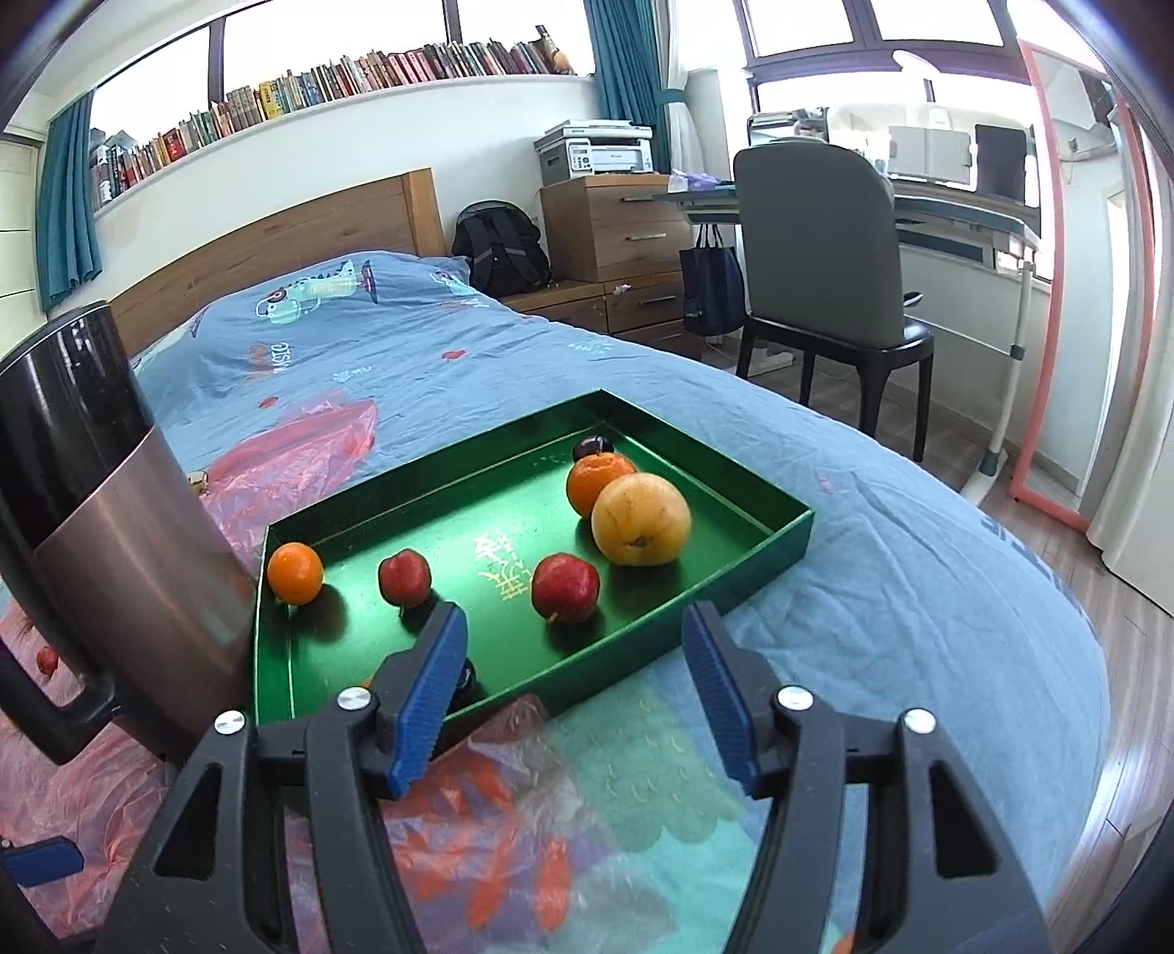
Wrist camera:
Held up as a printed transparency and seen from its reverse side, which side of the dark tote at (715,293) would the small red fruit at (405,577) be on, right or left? right
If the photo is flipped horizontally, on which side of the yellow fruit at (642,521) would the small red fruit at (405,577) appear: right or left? right
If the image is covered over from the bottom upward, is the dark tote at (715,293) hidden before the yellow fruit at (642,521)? no
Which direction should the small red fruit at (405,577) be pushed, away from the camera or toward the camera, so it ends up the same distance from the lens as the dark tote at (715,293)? away from the camera
